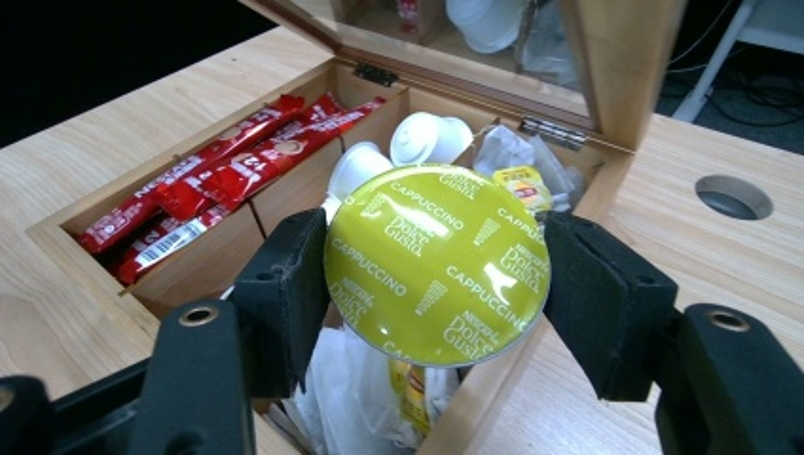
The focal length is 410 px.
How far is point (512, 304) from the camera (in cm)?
8.0
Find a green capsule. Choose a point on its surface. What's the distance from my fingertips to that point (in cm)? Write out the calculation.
Where the fingertips would meet: at (433, 251), depth ≈ 11.2 cm
Green capsule: at (437, 260), depth ≈ 8.3 cm
Forward = object depth − fingertip depth = 8.3 − 11.2 = -2.9 cm
Right of the fingertips ≈ -0.2 cm
Down from the fingertips ≈ 0.0 cm
Distance = √(forward² + right² + down²) = √((-2.9)² + (-0.2)² + 0.0²) = 2.9 cm
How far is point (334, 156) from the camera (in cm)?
25.1
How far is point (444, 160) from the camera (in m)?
0.245
